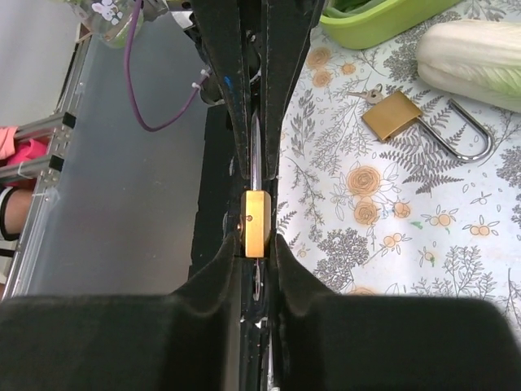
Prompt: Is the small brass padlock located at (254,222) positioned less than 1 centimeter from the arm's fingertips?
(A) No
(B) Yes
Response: A

